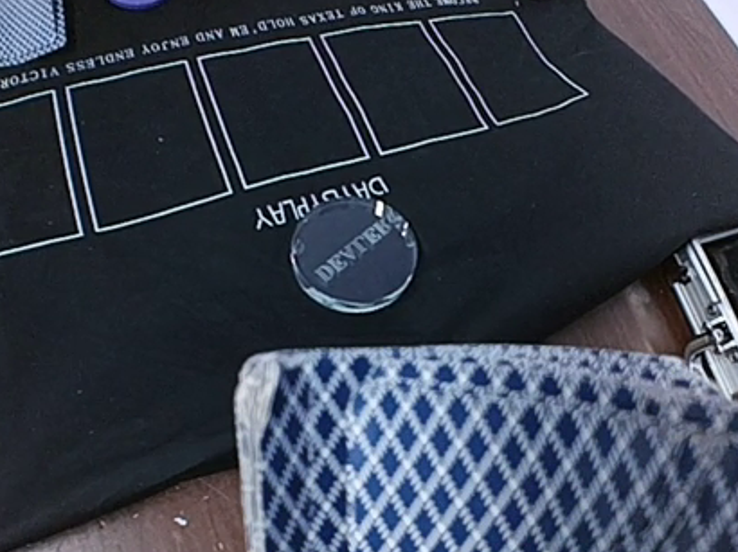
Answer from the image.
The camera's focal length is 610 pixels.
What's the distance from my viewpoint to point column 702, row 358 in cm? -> around 30.4 cm
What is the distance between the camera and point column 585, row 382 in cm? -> around 5.2 cm
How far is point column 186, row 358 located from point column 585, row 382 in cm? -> around 22.8 cm
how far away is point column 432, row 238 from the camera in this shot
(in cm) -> around 30.5 cm
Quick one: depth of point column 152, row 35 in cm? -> around 33.2 cm
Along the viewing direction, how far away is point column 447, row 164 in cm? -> around 33.1 cm
